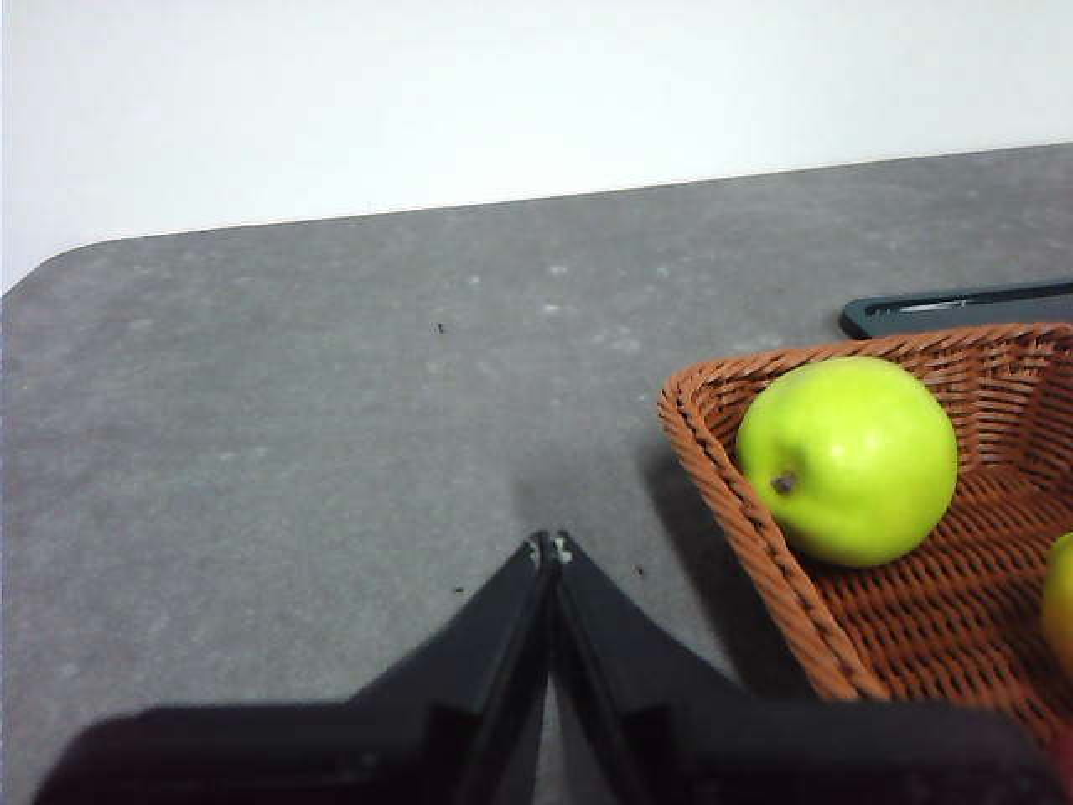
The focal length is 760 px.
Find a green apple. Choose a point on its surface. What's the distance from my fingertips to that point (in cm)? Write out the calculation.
Where the fingertips would meet: at (555, 586), depth ≈ 12.3 cm
Green apple: at (850, 458), depth ≈ 24.5 cm
Ahead = object depth - fingertip depth = 24.5 - 12.3 = 12.2 cm
Right of the fingertips ≈ 9.6 cm
Down from the fingertips ≈ -1.2 cm
Total distance = √(ahead² + right² + down²) = √(12.2² + 9.6² + (-1.2)²) = 15.6 cm
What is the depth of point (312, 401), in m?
0.442
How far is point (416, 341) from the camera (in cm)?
50.3
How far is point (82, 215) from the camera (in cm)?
71.2
